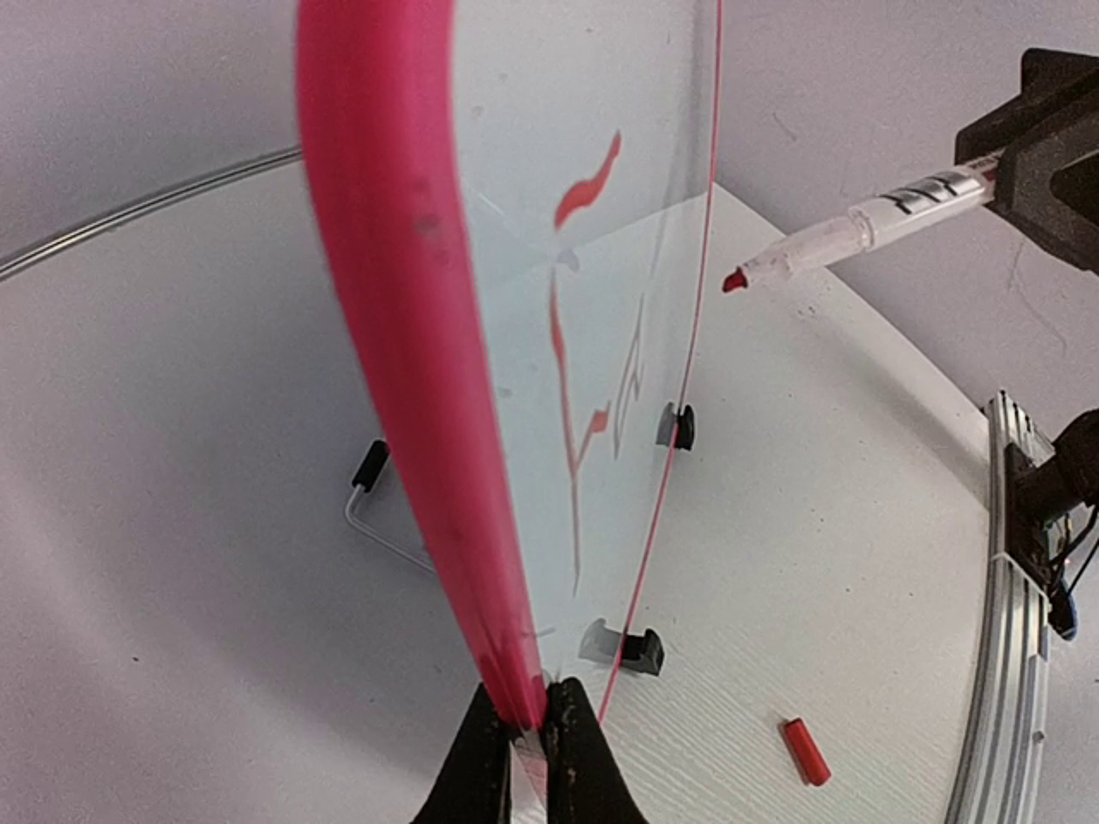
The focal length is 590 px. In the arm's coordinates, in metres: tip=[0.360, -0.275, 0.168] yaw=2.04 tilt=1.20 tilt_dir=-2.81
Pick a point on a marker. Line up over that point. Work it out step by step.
Marker: pixel (921, 205)
Going straight down, the gripper lands at: (414, 771)
Offset right in the image ~ 0.059 m
Offset up in the image ~ 0.072 m
Image right, in the arm's axes = (cos(yaw), sin(yaw)) = (cos(2.04), sin(2.04)) = (-0.452, 0.892)
Image up, in the arm's axes = (-sin(yaw), cos(yaw)) = (-0.892, -0.452)
Move = offset right * image right + offset up * image up = 0.059 * (-0.452, 0.892) + 0.072 * (-0.892, -0.452) = (-0.091, 0.020) m
Goal = tip + move = (0.360, -0.275) + (-0.091, 0.020) = (0.269, -0.255) m
Distance to move = sqrt((-0.091)**2 + 0.020**2) = 0.093 m
Lined up before moving (within 0.02 m)? 0.093 >= 0.02, so no
